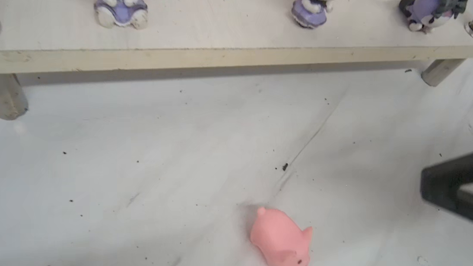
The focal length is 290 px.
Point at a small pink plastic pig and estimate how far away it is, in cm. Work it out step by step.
Pixel: (284, 243)
Edges: (252, 226), (309, 257)
Span in the image = √((309 − 252)² + (257 − 226)²) = 65 px
Real span ≈ 4.2 cm
Distance from the camera = focal length × real span / span in the image = 290 × 4.2 / 65 = 18.7 cm
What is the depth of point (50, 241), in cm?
18.3
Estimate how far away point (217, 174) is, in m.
0.24
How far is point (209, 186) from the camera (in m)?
0.23
